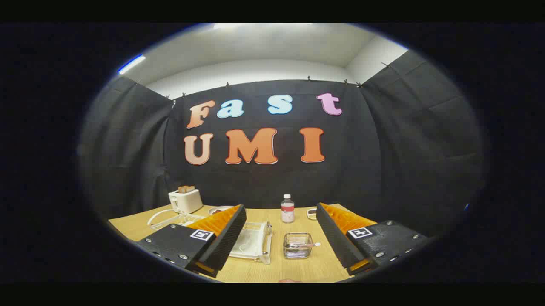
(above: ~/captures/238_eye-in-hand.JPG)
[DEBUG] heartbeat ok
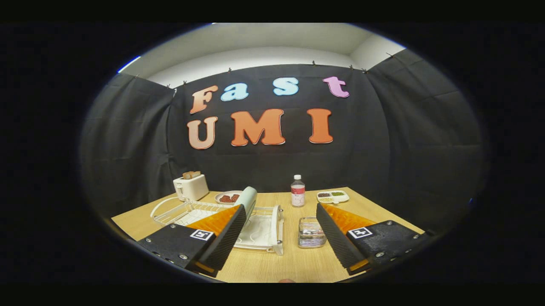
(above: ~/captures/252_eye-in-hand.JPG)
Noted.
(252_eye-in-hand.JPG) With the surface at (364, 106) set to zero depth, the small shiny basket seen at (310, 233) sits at -480 mm.
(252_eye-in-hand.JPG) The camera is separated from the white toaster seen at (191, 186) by 605 mm.
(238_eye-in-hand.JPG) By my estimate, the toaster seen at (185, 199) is 592 mm from the camera.
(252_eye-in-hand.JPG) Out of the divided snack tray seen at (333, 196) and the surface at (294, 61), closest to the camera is the divided snack tray seen at (333, 196).
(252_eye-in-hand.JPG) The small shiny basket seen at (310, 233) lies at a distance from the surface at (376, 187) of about 784 mm.
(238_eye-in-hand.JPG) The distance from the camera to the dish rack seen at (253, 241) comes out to 405 mm.
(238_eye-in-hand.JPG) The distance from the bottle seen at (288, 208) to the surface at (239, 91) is 1010 mm.
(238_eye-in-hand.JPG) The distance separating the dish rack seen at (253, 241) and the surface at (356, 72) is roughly 1867 mm.
